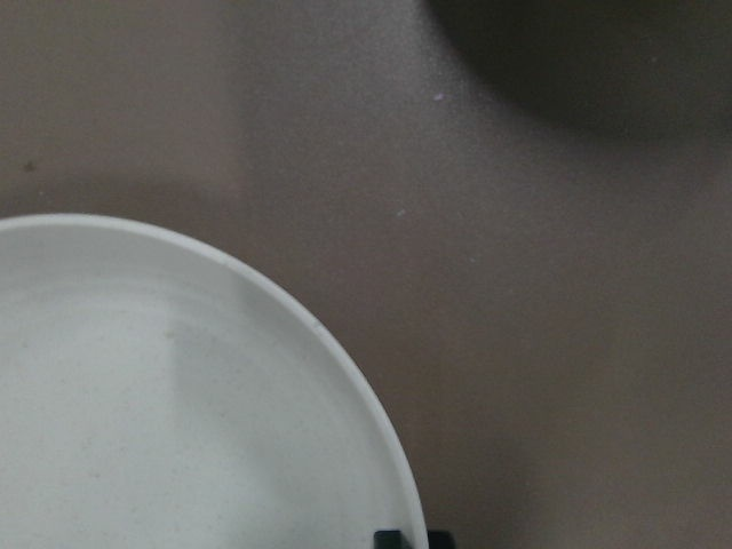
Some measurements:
**I want to know how far pixel column 642, row 120 is from the camera. In centimetres, please.**
16 cm

**Please report the distance between the lens and pixel column 485, row 207. In centimetres, please.**
16 cm

**How far does the camera sit from pixel column 293, row 232, in centimetres?**
17 cm

**distance from camera to pixel column 411, row 506, in centimetres?**
14 cm

**Give me the range from the camera to pixel column 32, row 148. In centimetres, please.**
17 cm

